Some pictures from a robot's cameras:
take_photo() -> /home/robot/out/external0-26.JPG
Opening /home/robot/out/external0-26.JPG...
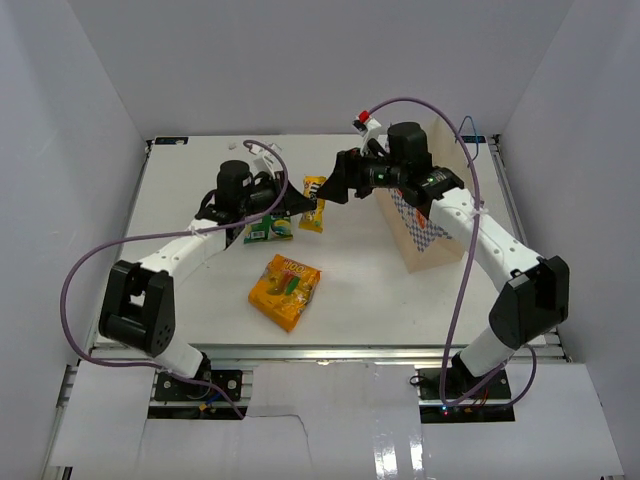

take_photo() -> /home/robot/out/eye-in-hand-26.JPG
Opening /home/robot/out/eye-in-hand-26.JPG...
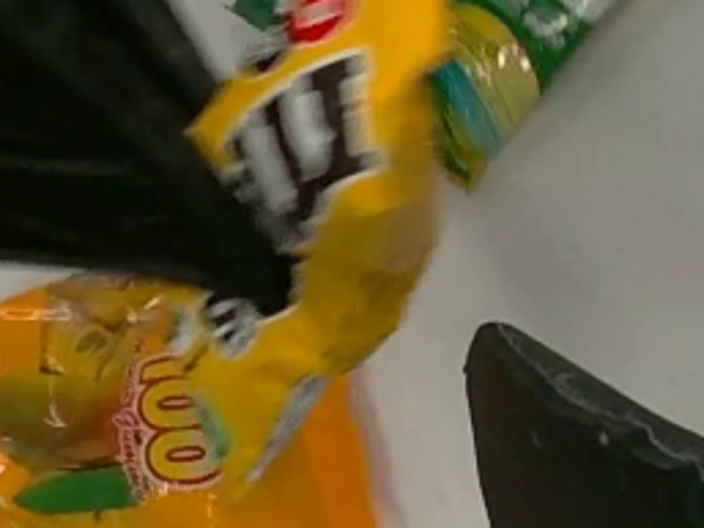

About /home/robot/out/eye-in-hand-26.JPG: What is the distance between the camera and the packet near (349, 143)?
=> 180 millimeters.
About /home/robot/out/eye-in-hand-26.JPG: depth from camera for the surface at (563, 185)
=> 403 millimeters.
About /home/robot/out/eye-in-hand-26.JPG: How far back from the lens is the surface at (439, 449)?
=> 402 millimeters.
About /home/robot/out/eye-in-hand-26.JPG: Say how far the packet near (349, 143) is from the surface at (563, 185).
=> 236 millimeters.
